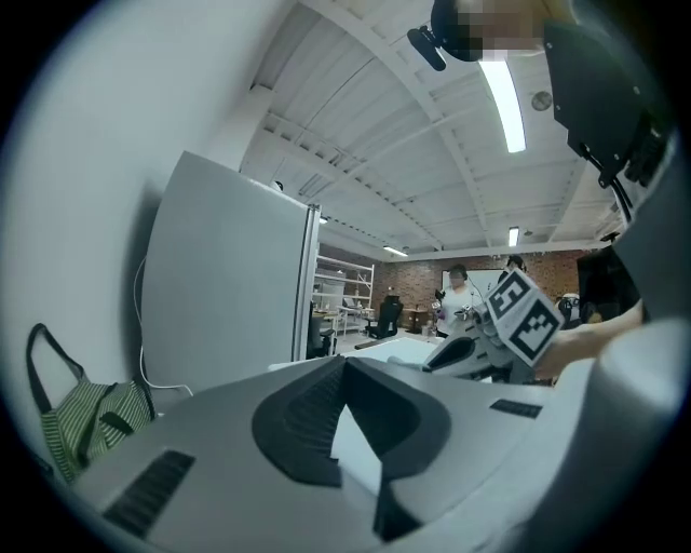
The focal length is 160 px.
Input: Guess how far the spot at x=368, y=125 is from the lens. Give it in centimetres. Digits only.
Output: 154.8
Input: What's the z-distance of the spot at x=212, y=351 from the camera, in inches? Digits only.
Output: 17.1
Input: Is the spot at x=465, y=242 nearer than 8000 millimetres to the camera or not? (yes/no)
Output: Yes.
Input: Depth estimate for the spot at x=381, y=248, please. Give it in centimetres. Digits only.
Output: 550.2
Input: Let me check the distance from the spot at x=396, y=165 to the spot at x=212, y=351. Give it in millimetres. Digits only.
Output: 2923
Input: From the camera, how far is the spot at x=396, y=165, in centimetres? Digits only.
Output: 219.4
